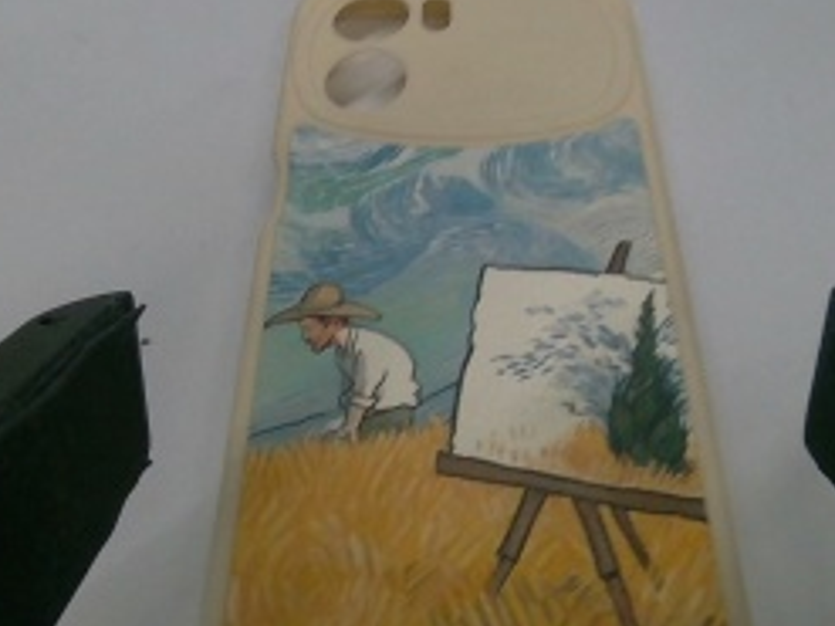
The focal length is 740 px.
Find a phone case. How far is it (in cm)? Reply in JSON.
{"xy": [471, 532], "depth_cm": 11.1}
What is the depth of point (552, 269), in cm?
13.4
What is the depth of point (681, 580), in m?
0.11
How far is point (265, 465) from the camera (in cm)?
11.9
